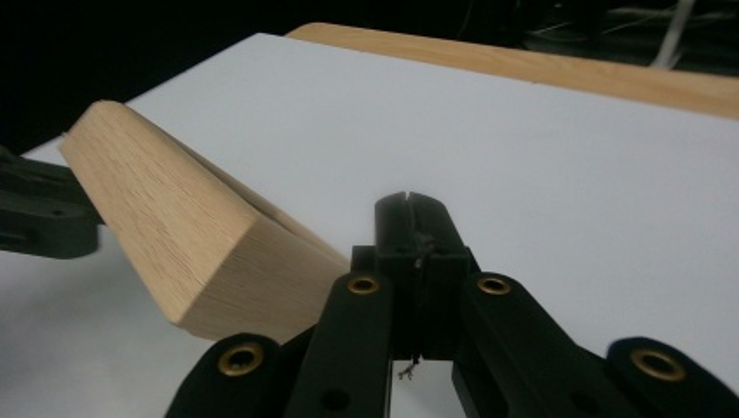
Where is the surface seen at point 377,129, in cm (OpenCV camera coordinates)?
(0.7, -6.7, 32.0)

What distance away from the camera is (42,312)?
0.239 metres

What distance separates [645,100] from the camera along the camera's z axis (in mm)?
317

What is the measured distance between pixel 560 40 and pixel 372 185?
1688mm

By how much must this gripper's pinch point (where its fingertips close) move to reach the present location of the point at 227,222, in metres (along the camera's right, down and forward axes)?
(-0.042, -0.003, -0.024)

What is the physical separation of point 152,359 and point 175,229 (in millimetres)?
149

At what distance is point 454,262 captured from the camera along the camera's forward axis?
0.078m

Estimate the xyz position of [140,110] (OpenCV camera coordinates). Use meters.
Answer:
(-0.262, -0.113, 0.431)

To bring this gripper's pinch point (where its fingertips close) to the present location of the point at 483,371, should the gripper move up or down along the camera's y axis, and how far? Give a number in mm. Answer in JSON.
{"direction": "down", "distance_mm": 23}

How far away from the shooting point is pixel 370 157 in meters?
0.295

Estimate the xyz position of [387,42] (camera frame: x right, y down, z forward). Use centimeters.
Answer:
(2.5, -21.7, 49.4)

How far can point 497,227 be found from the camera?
0.225 metres

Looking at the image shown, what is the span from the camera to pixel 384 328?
0.060 meters

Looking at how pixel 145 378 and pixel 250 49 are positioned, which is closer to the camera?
pixel 145 378

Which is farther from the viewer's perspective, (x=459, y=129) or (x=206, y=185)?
(x=459, y=129)

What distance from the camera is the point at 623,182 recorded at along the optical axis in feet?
0.766

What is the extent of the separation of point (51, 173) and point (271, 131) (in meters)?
0.205

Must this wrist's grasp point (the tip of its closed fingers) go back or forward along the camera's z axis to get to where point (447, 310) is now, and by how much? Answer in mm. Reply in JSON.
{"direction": "back", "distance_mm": 32}

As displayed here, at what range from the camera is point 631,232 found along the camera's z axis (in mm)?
207

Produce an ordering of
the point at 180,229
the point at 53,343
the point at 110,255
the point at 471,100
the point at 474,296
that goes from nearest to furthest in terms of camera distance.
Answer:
the point at 474,296 → the point at 180,229 → the point at 53,343 → the point at 110,255 → the point at 471,100

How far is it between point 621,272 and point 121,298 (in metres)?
0.289

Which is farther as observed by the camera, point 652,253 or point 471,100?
point 471,100

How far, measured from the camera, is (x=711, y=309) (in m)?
0.172

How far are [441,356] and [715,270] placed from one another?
18.3 cm

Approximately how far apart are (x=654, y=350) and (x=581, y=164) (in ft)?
0.732

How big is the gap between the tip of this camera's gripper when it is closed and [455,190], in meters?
0.150

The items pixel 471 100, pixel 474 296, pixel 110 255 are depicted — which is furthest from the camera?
pixel 471 100
